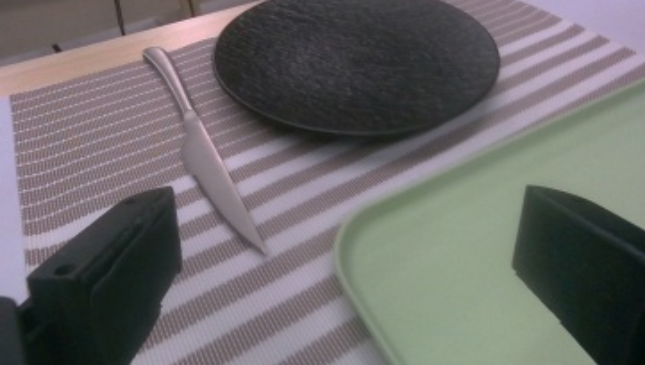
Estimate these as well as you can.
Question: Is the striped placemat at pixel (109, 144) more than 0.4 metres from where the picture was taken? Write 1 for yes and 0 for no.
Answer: 0

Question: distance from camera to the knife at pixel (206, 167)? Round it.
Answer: 23 centimetres

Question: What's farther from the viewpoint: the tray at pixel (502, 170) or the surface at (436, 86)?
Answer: the surface at (436, 86)

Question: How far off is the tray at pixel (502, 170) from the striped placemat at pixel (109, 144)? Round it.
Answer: 25 centimetres

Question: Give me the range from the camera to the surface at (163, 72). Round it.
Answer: 30 centimetres

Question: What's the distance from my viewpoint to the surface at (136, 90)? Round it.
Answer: 29 centimetres

